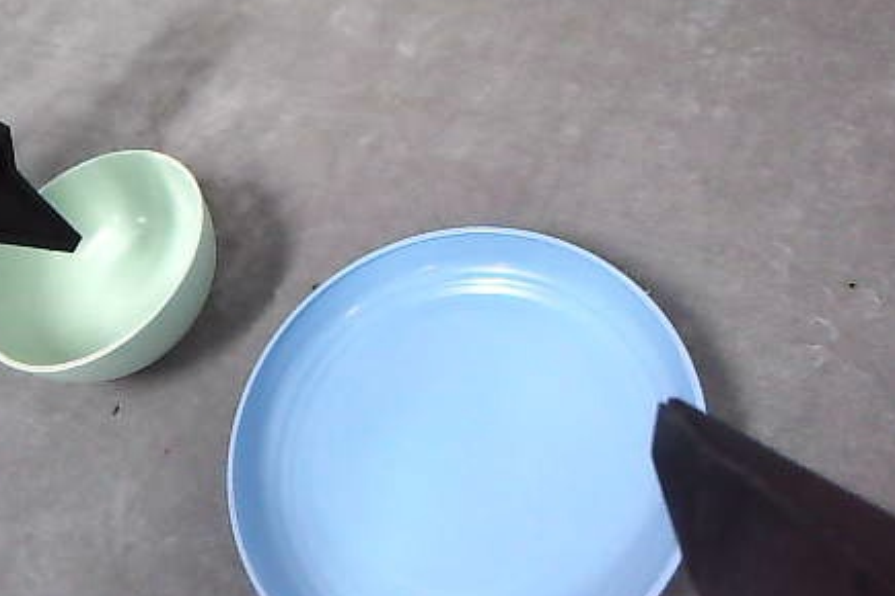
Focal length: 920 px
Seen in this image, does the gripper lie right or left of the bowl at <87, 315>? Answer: right
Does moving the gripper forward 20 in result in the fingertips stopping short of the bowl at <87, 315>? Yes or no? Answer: no
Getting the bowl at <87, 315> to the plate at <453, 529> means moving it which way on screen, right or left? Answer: right
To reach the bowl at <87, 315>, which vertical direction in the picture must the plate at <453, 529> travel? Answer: up
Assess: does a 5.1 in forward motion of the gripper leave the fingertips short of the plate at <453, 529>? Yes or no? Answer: yes
